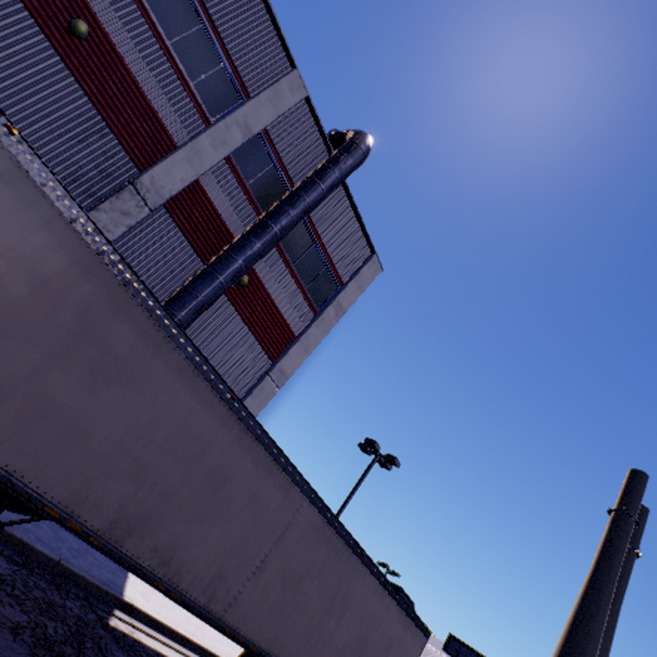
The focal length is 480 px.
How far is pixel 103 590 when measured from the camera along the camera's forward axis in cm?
990

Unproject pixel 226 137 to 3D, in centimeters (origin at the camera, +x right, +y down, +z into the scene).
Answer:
(-323, -607, 1528)

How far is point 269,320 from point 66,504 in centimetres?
1196

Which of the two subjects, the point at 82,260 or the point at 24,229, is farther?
the point at 82,260

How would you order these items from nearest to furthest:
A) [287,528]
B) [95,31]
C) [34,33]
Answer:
[287,528], [34,33], [95,31]

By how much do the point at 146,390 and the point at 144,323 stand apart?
37.7 inches

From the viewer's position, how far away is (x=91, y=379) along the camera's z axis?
248 inches

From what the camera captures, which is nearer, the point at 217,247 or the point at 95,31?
the point at 95,31

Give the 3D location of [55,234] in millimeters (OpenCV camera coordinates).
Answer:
(-3268, -1130, 5821)

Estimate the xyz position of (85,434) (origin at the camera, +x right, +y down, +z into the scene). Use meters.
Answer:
(-3.19, 1.40, 6.34)

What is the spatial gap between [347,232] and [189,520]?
14701 mm

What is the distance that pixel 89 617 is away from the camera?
8.62 metres

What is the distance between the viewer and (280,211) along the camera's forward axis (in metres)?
15.3

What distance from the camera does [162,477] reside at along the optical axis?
7173mm

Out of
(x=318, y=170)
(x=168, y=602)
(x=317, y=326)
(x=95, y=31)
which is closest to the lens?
(x=95, y=31)

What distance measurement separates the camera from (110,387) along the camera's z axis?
6.49 meters

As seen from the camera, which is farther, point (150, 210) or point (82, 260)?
point (150, 210)

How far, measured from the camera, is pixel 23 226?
18.3 feet

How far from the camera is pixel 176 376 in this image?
712 centimetres

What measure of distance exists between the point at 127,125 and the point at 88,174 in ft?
5.87

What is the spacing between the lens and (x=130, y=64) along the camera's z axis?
43.2ft

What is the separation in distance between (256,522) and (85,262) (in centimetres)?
525

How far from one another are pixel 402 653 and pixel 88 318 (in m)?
11.9
